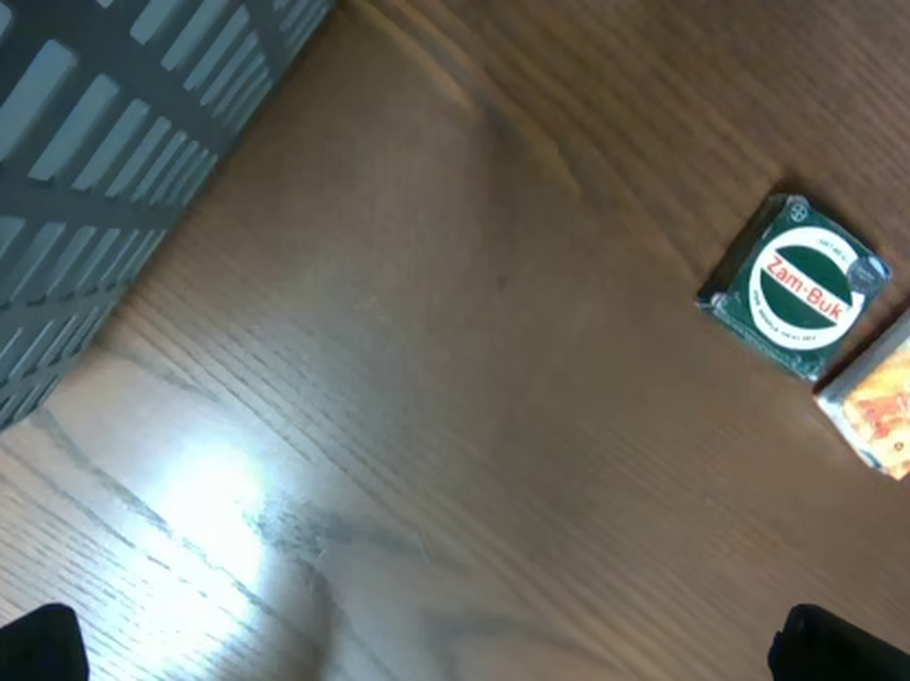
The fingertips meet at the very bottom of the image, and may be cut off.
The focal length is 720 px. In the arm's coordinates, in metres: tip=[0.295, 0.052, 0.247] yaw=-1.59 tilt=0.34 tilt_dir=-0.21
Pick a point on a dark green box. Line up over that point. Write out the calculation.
Dark green box: at (792, 288)
Going straight down, the gripper lands at: (385, 401)
Error right in the picture ≈ 0.186 m
Error up in the picture ≈ 0.057 m
Picture right, in the arm's axes = (cos(yaw), sin(yaw)) = (cos(-1.59), sin(-1.59)) = (-0.019, -1.000)
Picture up, in the arm's axes = (-sin(yaw), cos(yaw)) = (1.000, -0.019)
Move = error right × picture right + error up × picture up = 0.186 × (-0.019, -1.000) + 0.057 × (1.000, -0.019) = (0.053, -0.187) m
Target = tip + move = (0.295, 0.052) + (0.053, -0.187) = (0.348, -0.135) m
Length of the move = √(0.053² + (-0.187)²) = 0.194 m
Lined up before moving (within 0.02 m)? 0.194 ≥ 0.02, so no
